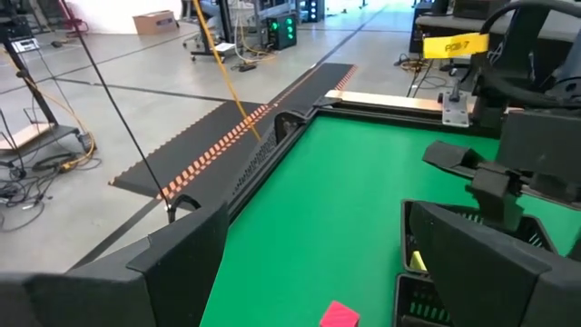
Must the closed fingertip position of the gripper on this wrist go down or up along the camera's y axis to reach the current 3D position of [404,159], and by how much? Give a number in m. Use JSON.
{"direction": "up", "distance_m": 0.032}

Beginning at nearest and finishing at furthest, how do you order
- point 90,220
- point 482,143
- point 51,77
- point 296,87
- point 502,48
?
1. point 502,48
2. point 482,143
3. point 90,220
4. point 296,87
5. point 51,77

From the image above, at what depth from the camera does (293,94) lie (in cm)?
300.2

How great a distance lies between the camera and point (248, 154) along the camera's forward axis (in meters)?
2.10

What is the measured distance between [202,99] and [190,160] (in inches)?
46.23

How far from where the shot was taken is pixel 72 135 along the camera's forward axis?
2518mm

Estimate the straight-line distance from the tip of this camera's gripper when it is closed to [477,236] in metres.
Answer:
0.05

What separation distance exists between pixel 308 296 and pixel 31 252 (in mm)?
1861

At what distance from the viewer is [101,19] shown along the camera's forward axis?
5747 millimetres

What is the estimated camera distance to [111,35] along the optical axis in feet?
19.32

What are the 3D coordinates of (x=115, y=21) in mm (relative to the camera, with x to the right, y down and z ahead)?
(-3482, -2850, 5717)

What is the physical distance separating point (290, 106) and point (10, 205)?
2162mm

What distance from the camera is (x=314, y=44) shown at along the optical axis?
4.58 metres

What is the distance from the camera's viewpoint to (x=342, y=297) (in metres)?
0.33

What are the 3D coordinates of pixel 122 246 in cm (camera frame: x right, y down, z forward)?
(-88.0, 41.3, 150.3)

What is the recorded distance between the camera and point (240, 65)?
3.92 metres

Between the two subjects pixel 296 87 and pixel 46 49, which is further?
pixel 46 49

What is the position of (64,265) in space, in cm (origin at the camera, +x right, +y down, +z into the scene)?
(-112.3, 48.8, 143.2)

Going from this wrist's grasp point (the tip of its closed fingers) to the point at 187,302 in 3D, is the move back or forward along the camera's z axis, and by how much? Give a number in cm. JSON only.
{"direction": "back", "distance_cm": 3.3}

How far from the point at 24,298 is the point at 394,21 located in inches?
248.04

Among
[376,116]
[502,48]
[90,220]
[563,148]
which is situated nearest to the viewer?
[563,148]

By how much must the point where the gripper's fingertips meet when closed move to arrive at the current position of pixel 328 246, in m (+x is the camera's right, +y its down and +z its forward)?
(0.037, 0.088, 0.285)

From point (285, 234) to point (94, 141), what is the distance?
8.836 ft

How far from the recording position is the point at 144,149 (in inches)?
90.47

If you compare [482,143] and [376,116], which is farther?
[376,116]

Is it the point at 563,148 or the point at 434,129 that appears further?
the point at 434,129

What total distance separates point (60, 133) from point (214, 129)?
1212 mm
